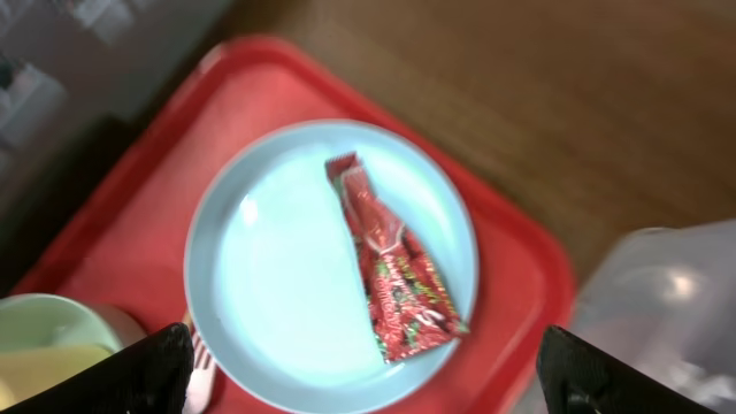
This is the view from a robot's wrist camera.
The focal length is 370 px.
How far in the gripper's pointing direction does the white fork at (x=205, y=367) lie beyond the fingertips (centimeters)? 10.5
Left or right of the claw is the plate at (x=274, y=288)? left
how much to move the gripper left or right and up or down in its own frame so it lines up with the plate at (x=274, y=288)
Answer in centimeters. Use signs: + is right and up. -6.1, -8.2
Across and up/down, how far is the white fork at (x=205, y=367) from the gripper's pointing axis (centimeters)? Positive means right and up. -10.5, -12.6
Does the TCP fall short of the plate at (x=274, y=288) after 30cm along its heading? nope
